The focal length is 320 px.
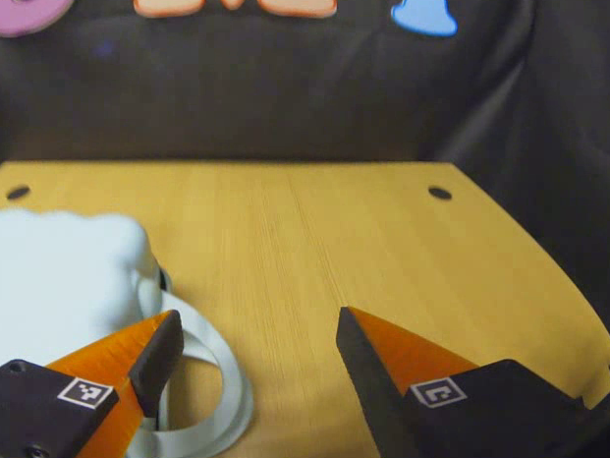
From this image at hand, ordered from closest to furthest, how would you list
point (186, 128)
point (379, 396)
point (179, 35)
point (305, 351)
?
point (379, 396)
point (305, 351)
point (179, 35)
point (186, 128)

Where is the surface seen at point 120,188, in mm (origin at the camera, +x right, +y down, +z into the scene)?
(-308, -71, 457)

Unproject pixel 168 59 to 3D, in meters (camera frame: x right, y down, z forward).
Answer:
(-0.210, -0.301, 0.393)

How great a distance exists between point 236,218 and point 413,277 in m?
0.262

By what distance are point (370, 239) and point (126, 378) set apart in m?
0.397

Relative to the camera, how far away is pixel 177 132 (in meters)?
0.504

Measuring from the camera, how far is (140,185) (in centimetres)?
47.4

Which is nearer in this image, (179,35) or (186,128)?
(179,35)

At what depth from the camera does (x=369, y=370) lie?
0.338 ft

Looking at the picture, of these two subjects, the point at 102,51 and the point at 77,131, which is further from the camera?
the point at 77,131

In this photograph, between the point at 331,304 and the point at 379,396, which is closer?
the point at 379,396

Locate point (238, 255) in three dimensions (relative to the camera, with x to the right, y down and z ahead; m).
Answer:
(-0.082, 0.038, 0.385)

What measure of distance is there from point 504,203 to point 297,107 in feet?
2.476

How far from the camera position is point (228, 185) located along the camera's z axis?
1.679 ft

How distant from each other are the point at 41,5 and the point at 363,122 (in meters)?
0.648

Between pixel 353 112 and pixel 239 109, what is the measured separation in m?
0.218

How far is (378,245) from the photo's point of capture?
43.8cm

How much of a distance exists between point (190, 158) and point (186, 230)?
0.738 feet

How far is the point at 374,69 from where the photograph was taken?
1.622ft

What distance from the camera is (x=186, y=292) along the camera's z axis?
0.325 m

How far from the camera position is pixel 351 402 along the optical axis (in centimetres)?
24.9

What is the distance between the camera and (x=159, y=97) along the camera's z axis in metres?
0.442

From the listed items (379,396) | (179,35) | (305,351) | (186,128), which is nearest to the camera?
(379,396)
